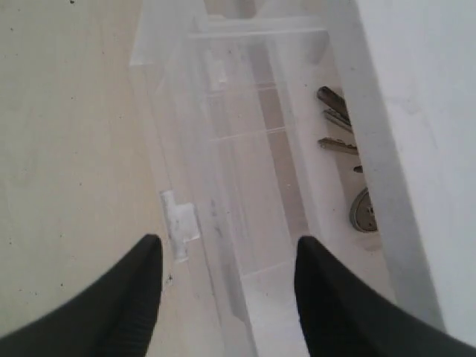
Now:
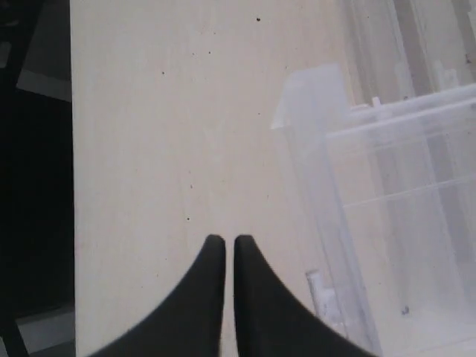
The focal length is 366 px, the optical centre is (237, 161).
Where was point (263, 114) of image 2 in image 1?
[77, 98]
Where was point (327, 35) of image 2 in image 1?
[149, 24]
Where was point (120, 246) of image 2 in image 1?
out of view
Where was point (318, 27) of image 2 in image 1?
[140, 15]
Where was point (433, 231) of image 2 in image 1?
[248, 212]
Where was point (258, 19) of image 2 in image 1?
[73, 2]
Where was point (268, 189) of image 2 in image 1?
[82, 177]
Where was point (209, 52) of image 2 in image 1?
[12, 28]
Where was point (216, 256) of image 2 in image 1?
on the gripper
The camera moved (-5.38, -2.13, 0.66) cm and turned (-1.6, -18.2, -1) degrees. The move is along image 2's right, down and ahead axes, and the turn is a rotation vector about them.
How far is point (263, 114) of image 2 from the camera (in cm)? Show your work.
Match in image 1: (77, 98)
Lens distortion: small
With the camera's turn undone = (77, 98) rotated by (1.6, 18.2, 1) degrees = (203, 91)
Parallax in x = 203 - 263 = -60 px
Pixels from centre = 203 - 237 = -34 px
Depth = (focal length * move right - pixels from centre * move ahead) / parallax = (366 * (-5.38) - (-34) * 0.66) / (-60) = (-1969.08 - (-22.44)) / (-60) = -1946.64 / (-60) = 32.4 cm
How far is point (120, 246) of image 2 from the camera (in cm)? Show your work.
Match in image 1: out of view, so can't triangulate
Depth by eye: about 29.9 cm
